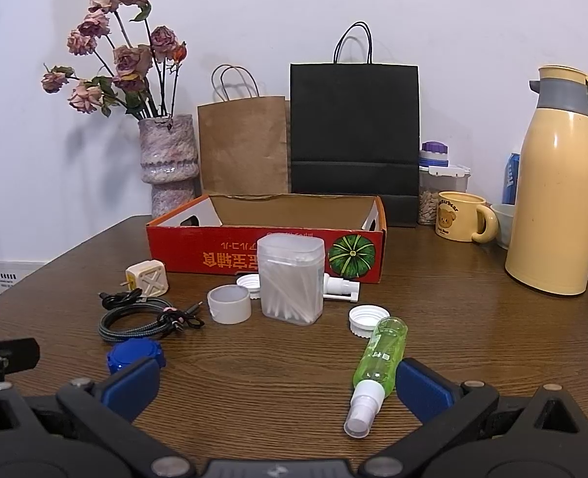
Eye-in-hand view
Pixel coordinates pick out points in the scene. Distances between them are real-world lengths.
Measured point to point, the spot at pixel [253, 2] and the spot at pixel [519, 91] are 66 centimeters apart.
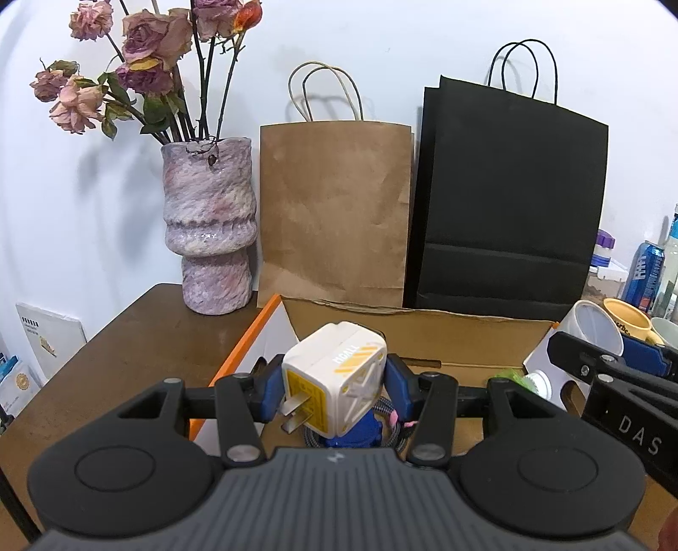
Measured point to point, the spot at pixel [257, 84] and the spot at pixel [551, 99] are 46 centimeters apart.
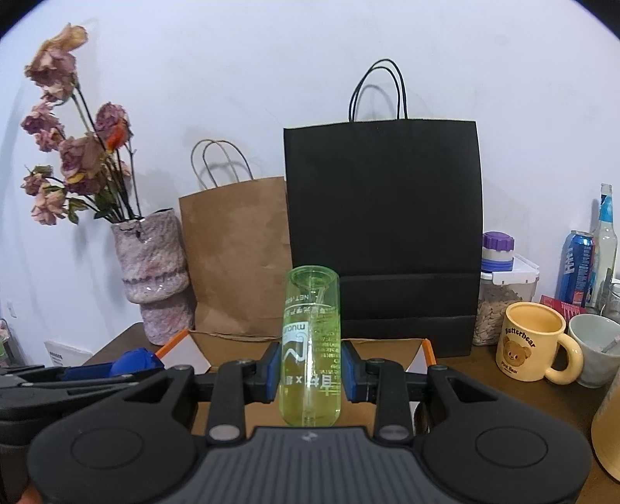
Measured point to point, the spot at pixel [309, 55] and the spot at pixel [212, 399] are 51 centimeters apart.
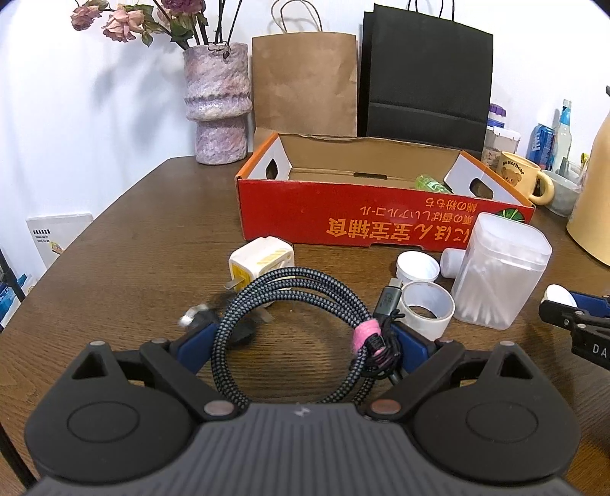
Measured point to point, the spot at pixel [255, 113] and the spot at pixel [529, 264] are 54 centimeters apart.
